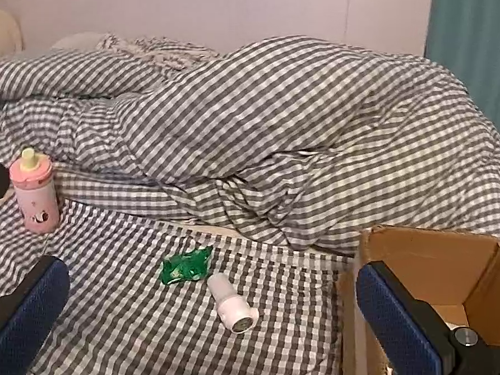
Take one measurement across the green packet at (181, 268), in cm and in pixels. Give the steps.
Actual size ≈ 7.9 cm
Edges: (159, 274), (209, 261)
Apparent size = √((209 - 159)² + (274 - 261)²) = 52 px
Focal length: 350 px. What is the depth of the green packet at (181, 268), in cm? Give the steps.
Distance = focal length × actual size / apparent size = 350 × 7.9 / 52 = 53.2 cm
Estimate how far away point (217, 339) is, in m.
0.414
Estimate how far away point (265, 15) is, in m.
1.243
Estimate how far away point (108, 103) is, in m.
0.688
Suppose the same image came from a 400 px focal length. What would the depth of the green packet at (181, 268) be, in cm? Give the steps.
Distance = focal length × actual size / apparent size = 400 × 7.9 / 52 = 60.8 cm
